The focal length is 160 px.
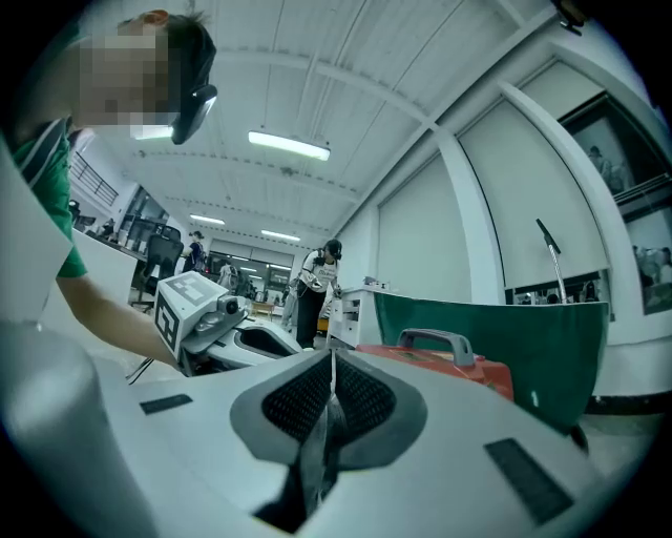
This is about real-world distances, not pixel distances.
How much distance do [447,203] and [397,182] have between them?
1.123m

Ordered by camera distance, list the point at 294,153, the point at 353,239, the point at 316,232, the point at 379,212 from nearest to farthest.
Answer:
1. the point at 294,153
2. the point at 379,212
3. the point at 353,239
4. the point at 316,232

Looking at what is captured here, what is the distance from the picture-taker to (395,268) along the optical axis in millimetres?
2176

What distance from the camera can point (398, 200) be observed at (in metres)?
2.394

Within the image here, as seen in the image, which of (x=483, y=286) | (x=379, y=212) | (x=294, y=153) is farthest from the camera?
(x=379, y=212)

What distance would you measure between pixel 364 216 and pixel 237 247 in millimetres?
4298

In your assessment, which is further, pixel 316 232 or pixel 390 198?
pixel 316 232

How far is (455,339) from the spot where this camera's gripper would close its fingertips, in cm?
16.6

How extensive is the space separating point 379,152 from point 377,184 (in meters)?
0.544

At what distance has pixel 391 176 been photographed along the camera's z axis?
2.331 meters

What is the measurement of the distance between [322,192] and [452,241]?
8.188ft

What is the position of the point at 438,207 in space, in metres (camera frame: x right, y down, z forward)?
(1.200, -0.763, 1.592)

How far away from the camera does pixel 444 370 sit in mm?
140

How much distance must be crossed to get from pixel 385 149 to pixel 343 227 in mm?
2486

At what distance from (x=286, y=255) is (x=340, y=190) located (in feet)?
9.514

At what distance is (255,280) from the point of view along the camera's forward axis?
4.803 metres

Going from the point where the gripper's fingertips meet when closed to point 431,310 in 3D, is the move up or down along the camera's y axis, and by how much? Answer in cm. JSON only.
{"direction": "down", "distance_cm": 10.1}

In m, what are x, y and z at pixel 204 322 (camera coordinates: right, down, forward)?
(-0.151, 0.057, 0.146)

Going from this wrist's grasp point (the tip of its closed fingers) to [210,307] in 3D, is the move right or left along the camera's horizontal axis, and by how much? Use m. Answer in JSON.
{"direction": "left", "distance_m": 0.147}

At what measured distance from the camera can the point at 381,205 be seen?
2878mm

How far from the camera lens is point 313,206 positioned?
379.4 cm

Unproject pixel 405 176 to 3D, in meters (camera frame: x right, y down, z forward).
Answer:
(1.093, -1.513, 2.139)

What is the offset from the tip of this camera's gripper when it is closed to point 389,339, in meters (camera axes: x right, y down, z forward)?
(0.300, 0.320, 0.708)

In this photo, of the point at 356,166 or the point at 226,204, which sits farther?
the point at 226,204

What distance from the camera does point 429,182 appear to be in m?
1.759

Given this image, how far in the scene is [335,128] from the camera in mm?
1825
